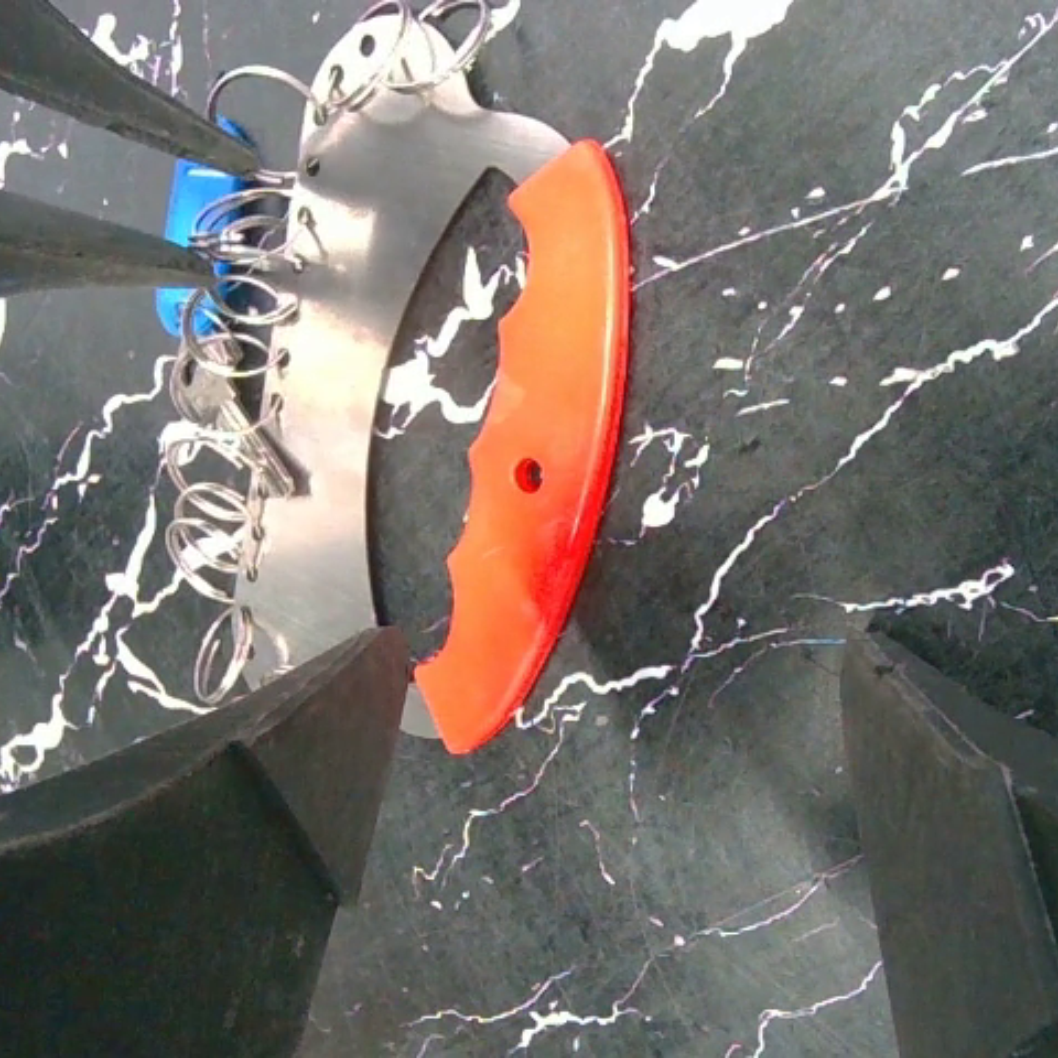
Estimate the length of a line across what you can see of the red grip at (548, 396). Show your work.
True span ≈ 11.5 cm
Edge pixels: (479, 746), (598, 147)
Span in pixels = sqrt((598 - 479)^2 + (746 - 147)^2) = 611 px
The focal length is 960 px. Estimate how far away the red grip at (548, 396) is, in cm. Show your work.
Depth = focal length * true span / span in pixels = 960 * 11.5 / 611 = 18.1 cm
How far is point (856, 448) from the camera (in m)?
0.152
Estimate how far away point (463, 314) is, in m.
0.186
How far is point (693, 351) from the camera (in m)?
0.164
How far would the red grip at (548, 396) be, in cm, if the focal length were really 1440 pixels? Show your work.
Depth = focal length * true span / span in pixels = 1440 * 11.5 / 611 = 27.1 cm
